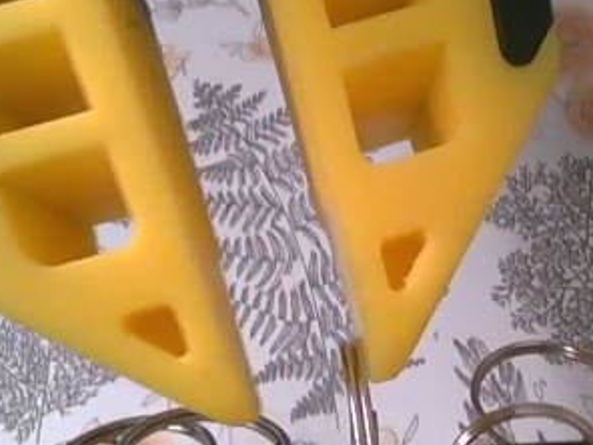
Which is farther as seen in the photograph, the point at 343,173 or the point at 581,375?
the point at 581,375

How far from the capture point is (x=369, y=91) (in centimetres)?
7.9

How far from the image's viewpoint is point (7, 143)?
72 mm

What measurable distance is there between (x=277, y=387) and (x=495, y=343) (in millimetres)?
77

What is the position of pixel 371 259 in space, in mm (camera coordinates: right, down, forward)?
(8, 4, 78)

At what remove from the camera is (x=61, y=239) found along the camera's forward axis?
84 millimetres

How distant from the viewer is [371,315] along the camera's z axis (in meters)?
0.079

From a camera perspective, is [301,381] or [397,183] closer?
[397,183]

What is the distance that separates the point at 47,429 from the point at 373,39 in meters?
0.242

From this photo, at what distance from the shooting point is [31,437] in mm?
278

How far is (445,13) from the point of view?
7.4 centimetres

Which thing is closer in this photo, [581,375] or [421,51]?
[421,51]

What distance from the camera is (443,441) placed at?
25.6 centimetres

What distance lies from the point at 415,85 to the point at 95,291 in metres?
0.038

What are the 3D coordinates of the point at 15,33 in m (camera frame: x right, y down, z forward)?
(-0.025, -0.017, 0.071)

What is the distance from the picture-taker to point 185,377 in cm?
8.0

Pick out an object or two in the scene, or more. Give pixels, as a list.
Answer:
- thin metal ring (365, 415)

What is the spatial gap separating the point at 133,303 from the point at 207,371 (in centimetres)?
1.0
